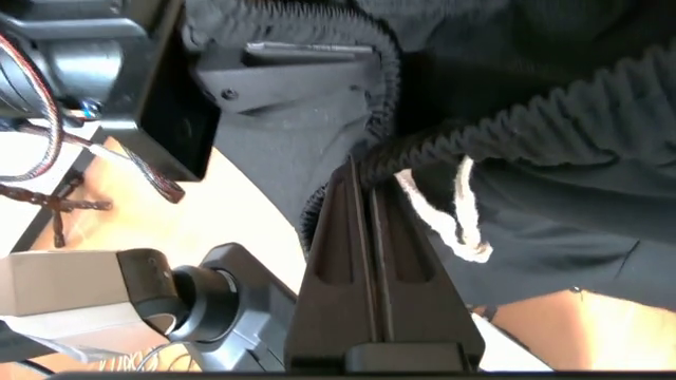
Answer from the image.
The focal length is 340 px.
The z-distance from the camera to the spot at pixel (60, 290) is 11 inches.
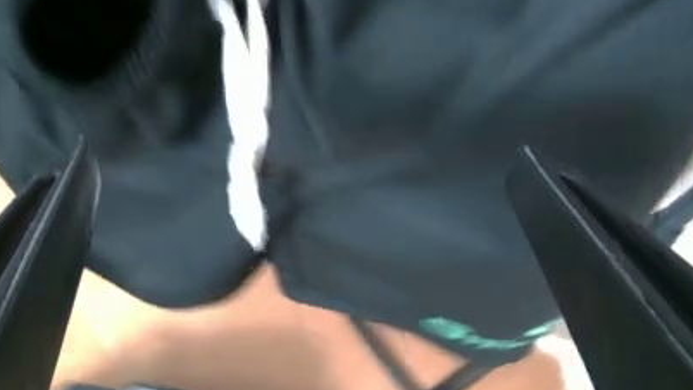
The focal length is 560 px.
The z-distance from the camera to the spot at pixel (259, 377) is 48 inches.
